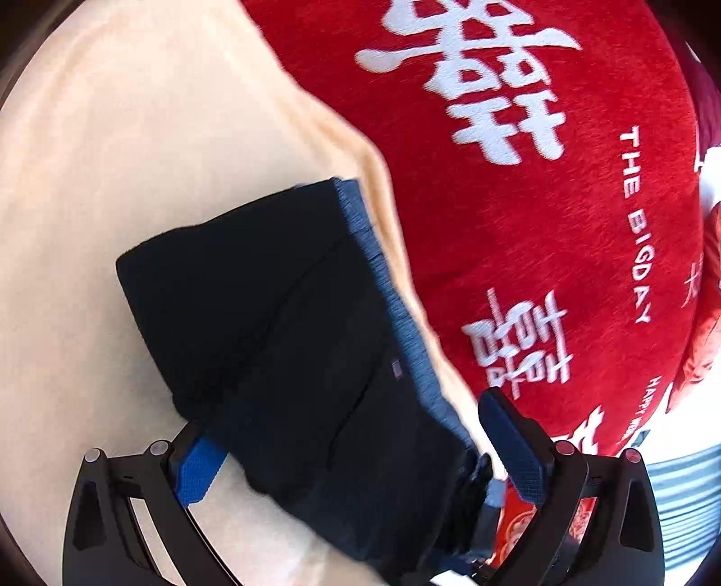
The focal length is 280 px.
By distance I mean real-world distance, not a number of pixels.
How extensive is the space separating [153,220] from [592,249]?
436mm

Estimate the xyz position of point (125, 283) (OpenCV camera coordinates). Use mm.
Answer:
(-103, -10, 88)

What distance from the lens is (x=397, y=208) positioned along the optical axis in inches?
10.25

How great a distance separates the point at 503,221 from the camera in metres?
0.25

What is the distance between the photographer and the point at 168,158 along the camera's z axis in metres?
0.11

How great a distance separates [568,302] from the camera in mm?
298

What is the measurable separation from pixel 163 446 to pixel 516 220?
320 mm

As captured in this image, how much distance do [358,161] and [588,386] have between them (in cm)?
49.8

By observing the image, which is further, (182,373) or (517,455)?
(182,373)

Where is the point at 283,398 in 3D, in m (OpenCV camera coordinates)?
(-0.040, 0.047, 0.132)

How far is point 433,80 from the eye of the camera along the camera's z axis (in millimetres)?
177

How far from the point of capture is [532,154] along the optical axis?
208 mm

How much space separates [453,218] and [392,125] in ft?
0.35

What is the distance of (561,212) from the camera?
0.24m

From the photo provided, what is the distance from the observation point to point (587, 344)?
0.32 m

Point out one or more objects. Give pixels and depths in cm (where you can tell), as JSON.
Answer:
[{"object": "blue patterned waistband", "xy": [383, 271]}, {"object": "cream towel", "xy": [113, 180]}, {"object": "red plush blanket", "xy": [541, 226], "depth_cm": 25.1}]

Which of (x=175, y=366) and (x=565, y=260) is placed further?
(x=565, y=260)

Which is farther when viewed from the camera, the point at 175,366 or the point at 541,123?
the point at 541,123
